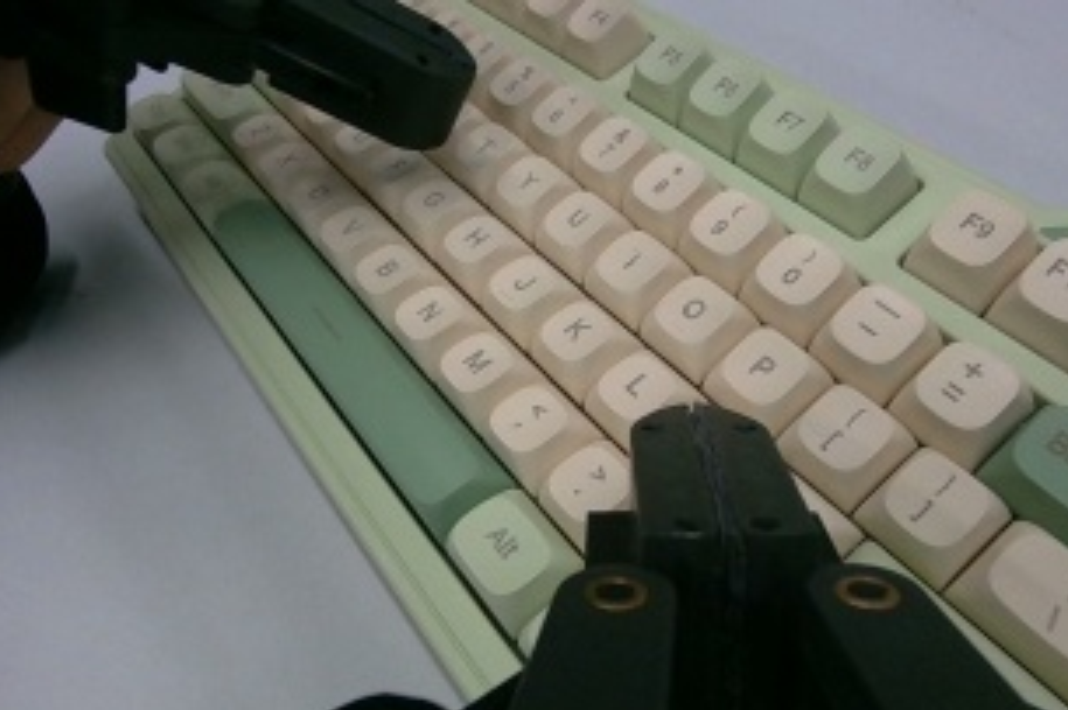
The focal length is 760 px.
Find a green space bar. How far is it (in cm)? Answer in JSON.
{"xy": [442, 470], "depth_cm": 14.3}
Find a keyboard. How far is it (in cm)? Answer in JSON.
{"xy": [1055, 396], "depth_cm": 12.7}
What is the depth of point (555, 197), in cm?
17.4
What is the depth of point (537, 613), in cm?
12.6
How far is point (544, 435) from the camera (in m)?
0.141
